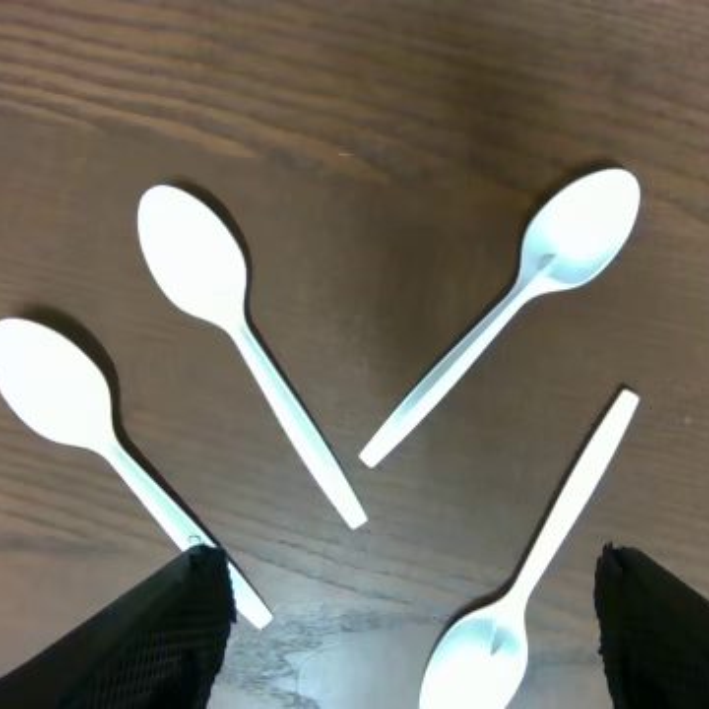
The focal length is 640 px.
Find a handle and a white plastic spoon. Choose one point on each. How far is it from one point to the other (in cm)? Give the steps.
Handle: at (290, 412), depth ≈ 27.7 cm
White plastic spoon: at (193, 257), depth ≈ 27.4 cm
Difference across the image ≈ 7.9 cm
Depth difference = 27.7 - 27.4 = 0.3 cm
Total distance = sqrt(difference across the image^2 + depth difference^2) = sqrt(7.9^2 + 0.3^2) = 7.9 cm
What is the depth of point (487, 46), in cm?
29.8
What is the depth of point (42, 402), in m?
0.268
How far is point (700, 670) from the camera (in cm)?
6.4
